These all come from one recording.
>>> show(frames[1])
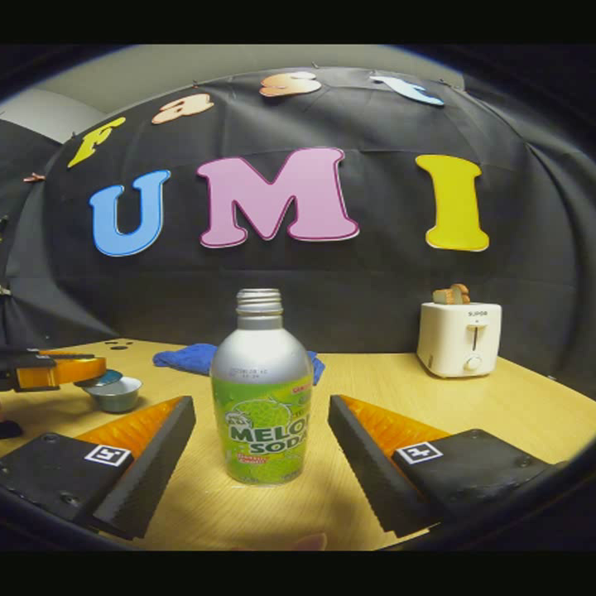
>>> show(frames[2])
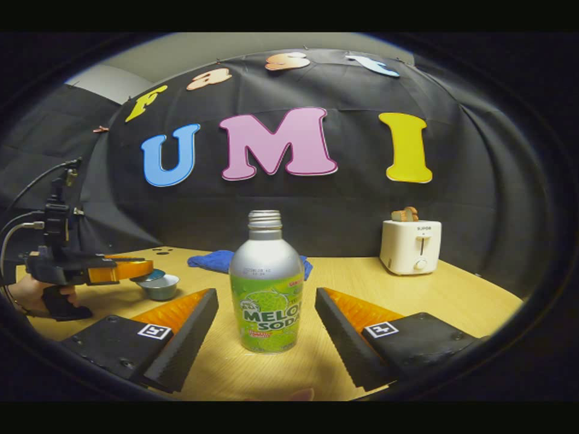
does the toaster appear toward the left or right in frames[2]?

right

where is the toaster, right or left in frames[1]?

right

